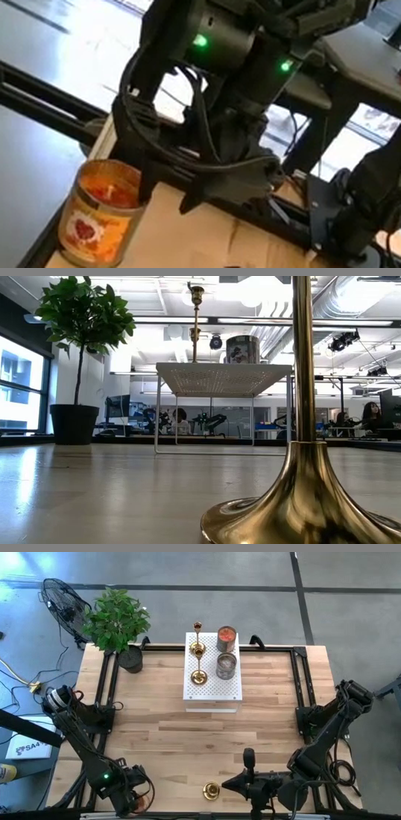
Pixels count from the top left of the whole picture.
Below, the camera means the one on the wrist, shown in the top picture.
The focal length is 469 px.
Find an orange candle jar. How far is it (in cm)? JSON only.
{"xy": [100, 214], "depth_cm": 44.0}
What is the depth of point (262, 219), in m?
0.665
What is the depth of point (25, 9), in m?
2.797
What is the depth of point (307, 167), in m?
1.139
